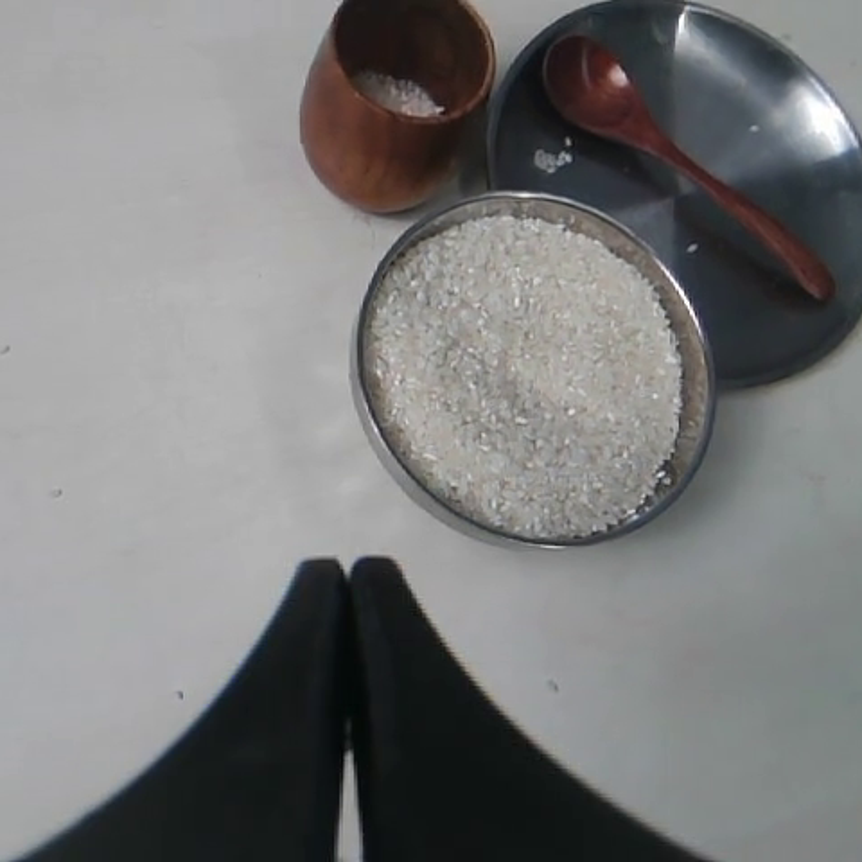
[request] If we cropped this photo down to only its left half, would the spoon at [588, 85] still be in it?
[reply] no
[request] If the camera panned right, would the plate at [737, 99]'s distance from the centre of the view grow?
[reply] no
